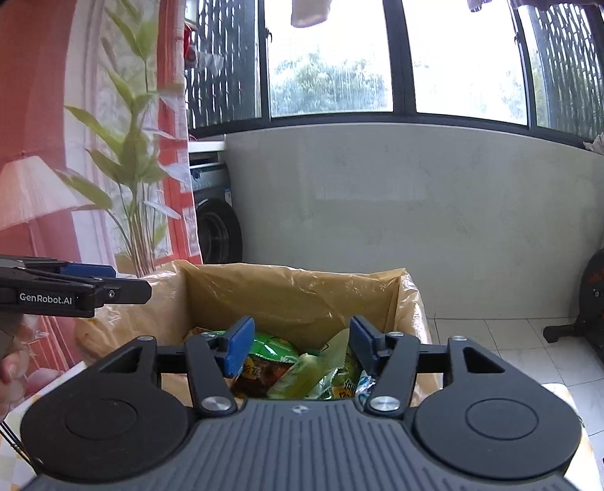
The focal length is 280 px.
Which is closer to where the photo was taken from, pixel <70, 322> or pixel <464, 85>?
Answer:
Pixel <70, 322> is nearer.
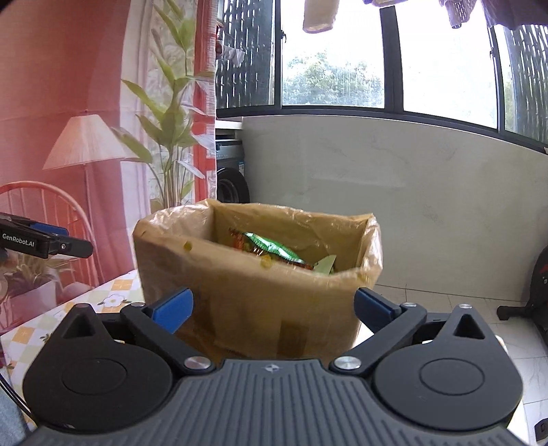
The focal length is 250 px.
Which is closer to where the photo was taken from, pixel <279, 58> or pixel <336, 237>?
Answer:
Pixel <336, 237> is nearer.
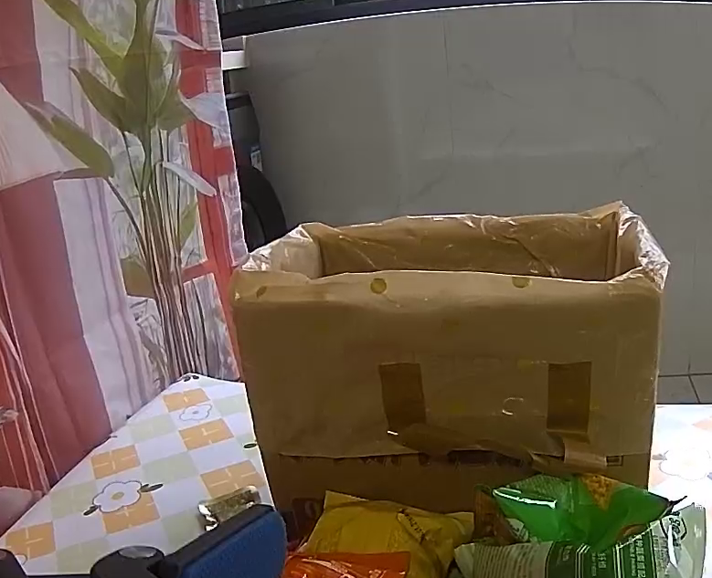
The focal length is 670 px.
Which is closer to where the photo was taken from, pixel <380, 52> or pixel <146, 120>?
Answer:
Pixel <146, 120> is nearer.
